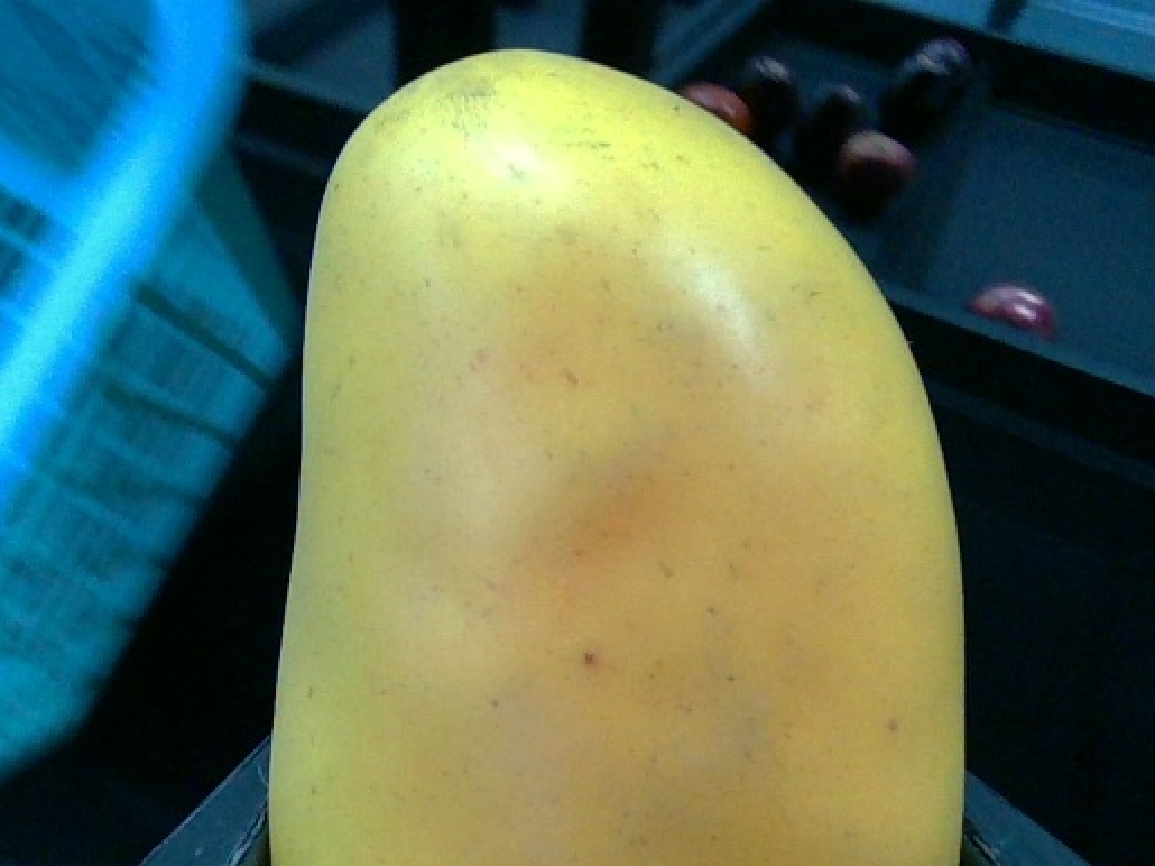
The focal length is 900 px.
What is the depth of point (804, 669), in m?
0.06
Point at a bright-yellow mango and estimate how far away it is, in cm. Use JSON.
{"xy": [615, 606], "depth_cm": 6.2}
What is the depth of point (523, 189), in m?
0.07
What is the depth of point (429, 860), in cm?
6.3
